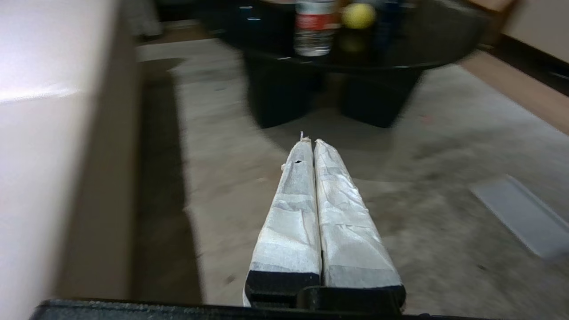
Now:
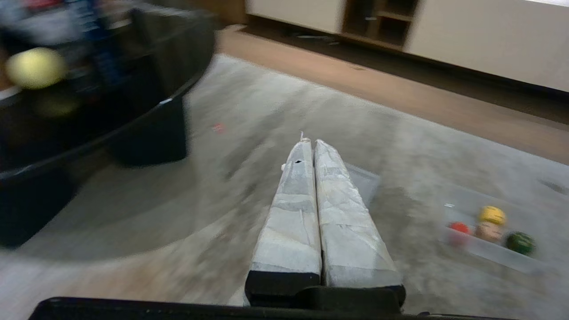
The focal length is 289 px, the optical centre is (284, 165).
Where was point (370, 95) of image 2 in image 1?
hidden
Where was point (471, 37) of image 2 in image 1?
hidden
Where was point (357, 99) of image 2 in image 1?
hidden
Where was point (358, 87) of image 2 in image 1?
hidden
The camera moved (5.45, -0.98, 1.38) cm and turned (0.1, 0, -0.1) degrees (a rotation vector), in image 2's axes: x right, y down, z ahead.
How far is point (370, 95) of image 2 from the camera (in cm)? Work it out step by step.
Same point in image 1: hidden, so can't triangulate
Depth ≈ 135.8 cm
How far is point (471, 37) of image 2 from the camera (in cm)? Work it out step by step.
Same point in image 1: hidden, so can't triangulate
Depth ≈ 126.3 cm
